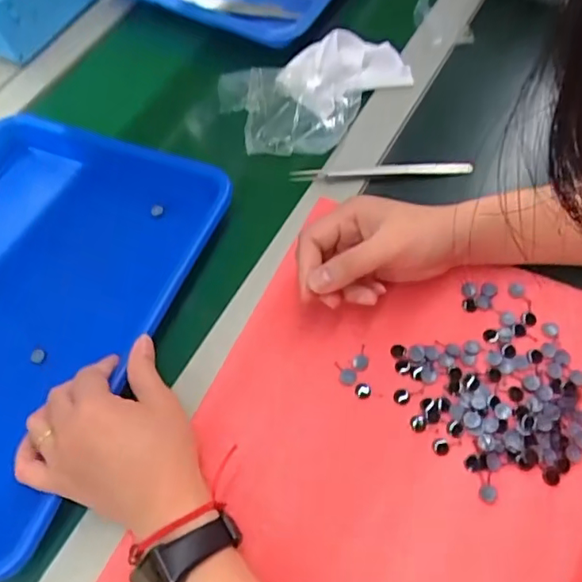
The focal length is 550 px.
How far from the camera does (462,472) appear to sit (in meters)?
0.35

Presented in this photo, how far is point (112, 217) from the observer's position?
0.51 metres

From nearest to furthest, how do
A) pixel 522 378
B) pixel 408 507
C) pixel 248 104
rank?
pixel 408 507, pixel 522 378, pixel 248 104

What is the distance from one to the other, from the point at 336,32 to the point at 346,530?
1.479 ft

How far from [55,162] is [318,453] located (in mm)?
364

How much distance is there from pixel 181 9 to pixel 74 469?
1.714 feet

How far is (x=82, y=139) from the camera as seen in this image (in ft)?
1.66

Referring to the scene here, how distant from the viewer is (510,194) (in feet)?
1.27

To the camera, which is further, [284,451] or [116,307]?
[116,307]

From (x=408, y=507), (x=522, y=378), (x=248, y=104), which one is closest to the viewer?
(x=408, y=507)

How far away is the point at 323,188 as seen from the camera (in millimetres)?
475

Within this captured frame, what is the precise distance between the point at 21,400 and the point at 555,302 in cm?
47.6

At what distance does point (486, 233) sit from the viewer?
0.40 metres

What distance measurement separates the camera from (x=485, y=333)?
398 millimetres

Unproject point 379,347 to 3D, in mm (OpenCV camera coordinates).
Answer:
(64, 41, 396)

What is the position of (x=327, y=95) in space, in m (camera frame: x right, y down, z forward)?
(0.034, -0.187, 0.526)

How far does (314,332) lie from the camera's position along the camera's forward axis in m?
0.41

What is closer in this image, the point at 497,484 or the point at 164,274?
the point at 497,484

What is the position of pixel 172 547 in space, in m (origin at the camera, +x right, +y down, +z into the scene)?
(-0.063, 0.136, 0.293)

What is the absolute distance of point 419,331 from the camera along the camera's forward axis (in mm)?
399

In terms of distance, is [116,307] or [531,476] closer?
[531,476]

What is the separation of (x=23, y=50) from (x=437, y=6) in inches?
17.21
